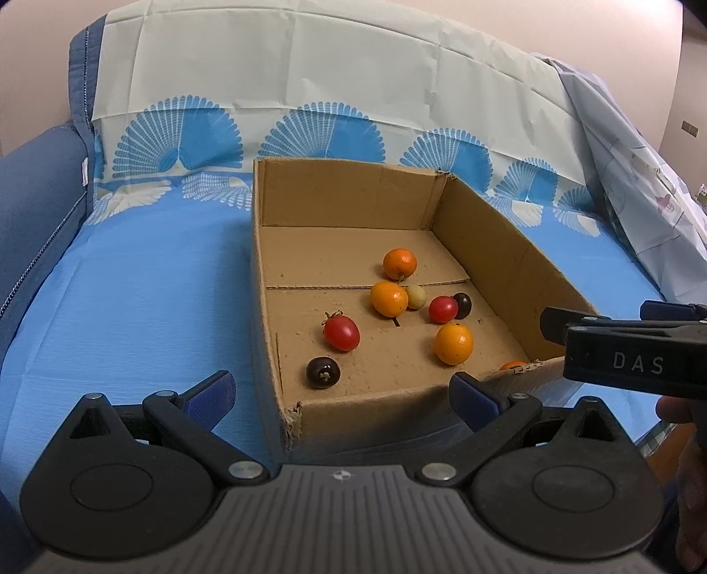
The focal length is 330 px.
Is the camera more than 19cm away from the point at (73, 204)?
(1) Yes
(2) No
1
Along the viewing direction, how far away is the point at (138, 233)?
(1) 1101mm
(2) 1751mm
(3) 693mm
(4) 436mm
4
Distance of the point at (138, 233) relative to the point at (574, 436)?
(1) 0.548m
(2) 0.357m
1
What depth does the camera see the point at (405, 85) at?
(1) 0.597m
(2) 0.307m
1
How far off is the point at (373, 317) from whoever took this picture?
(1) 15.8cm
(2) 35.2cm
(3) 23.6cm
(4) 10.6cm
2
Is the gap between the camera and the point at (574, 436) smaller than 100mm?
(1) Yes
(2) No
1
